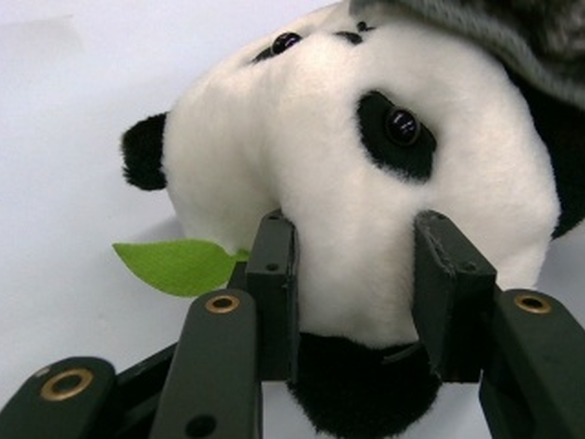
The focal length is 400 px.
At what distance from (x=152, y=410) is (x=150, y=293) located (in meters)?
0.110

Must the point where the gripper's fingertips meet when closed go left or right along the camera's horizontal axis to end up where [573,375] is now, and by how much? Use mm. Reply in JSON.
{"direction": "right", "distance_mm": 19}

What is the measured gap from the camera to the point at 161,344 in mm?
154

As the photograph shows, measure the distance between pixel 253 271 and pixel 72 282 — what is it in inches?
4.86

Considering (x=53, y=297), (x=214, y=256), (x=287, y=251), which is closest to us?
(x=287, y=251)

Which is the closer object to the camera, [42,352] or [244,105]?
[244,105]

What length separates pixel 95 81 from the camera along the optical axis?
0.243 meters

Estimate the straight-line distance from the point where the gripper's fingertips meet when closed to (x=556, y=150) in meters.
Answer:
0.067

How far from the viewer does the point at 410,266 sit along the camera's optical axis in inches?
3.43

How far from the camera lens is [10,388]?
138mm

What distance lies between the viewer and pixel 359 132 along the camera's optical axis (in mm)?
85

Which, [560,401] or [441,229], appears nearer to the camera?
[560,401]

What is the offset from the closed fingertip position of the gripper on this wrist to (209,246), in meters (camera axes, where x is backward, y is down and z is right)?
(-0.013, 0.002, -0.043)

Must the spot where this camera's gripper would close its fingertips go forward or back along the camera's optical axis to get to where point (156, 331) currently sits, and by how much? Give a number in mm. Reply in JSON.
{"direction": "forward", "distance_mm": 45}

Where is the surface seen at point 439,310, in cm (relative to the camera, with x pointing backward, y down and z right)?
(-7.3, 1.7, 2.8)

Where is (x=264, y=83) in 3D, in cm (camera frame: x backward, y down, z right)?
(-9.1, -3.1, -0.6)

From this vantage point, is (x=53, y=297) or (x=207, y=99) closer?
(x=207, y=99)

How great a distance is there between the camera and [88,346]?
0.150 metres

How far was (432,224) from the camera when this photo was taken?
8.3cm

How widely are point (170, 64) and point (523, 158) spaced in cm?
23.9

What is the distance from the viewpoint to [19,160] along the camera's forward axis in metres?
0.197

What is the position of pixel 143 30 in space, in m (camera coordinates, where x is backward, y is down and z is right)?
(-0.286, -0.134, -0.105)

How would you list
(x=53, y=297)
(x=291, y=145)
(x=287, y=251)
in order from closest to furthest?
(x=287, y=251)
(x=291, y=145)
(x=53, y=297)

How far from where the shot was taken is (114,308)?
160 mm

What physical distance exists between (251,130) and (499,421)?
77mm

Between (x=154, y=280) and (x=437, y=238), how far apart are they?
0.304 feet
